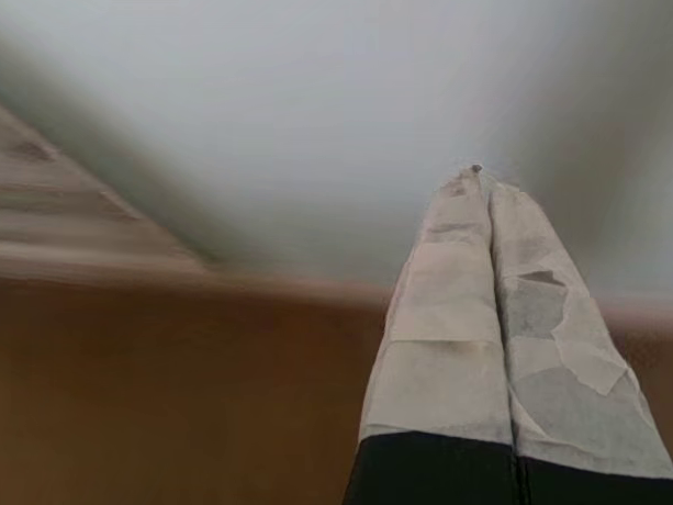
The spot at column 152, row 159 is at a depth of 24 in.
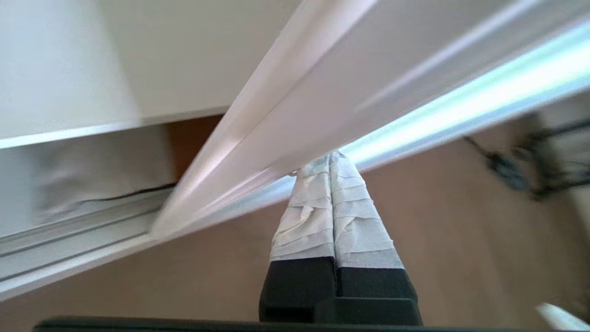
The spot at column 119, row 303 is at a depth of 27 in.
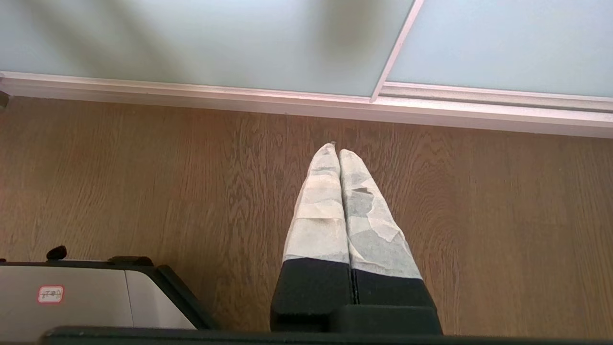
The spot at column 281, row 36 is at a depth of 20 in.
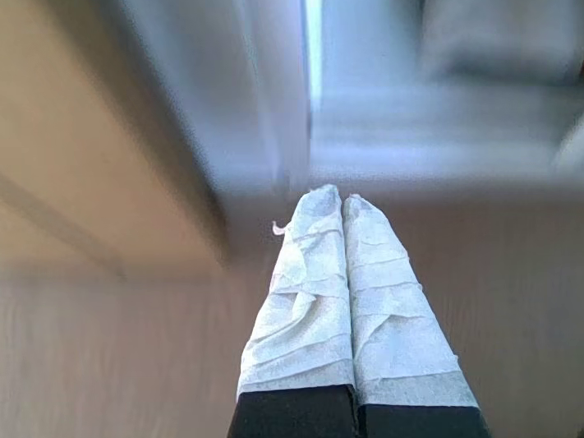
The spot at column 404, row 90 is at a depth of 32 in.
